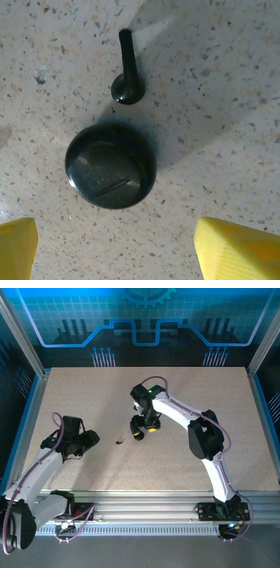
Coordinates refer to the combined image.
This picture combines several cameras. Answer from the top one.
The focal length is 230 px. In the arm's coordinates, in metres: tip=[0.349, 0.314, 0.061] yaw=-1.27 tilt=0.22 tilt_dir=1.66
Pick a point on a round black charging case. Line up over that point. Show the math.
Round black charging case: pixel (111, 166)
Going straight down, the gripper lands at: (127, 187)
Offset right in the image: about -0.008 m
Offset up in the image: about 0.012 m
Image right, in the arm's axes = (cos(yaw), sin(yaw)) = (cos(-1.27), sin(-1.27)) = (0.296, -0.955)
Image up, in the arm's axes = (-sin(yaw), cos(yaw)) = (0.955, 0.296)
Move = offset right * image right + offset up * image up = -0.008 * (0.296, -0.955) + 0.012 * (0.955, 0.296) = (0.009, 0.011) m
New position = tip + move = (0.349, 0.314) + (0.009, 0.011) = (0.358, 0.325) m
Length of the move = sqrt(0.009^2 + 0.011^2) = 0.014 m
Already lined up (within 0.02 m)? 0.014 < 0.02, so yes
